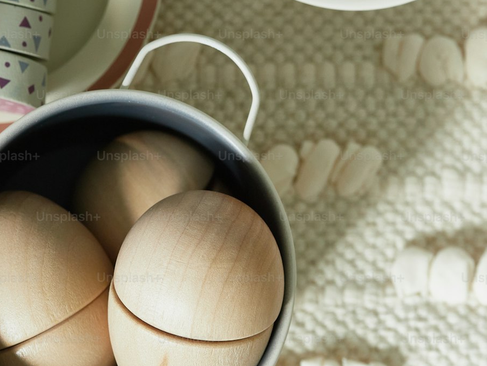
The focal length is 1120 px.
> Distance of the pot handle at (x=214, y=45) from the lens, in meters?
0.331 meters
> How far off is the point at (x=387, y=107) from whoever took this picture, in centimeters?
40.2 centimeters
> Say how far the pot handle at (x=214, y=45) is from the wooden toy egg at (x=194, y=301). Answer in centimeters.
7.5 centimeters
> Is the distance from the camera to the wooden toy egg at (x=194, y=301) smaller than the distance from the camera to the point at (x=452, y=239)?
yep
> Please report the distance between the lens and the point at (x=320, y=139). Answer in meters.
0.398 meters
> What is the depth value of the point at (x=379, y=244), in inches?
15.6 inches
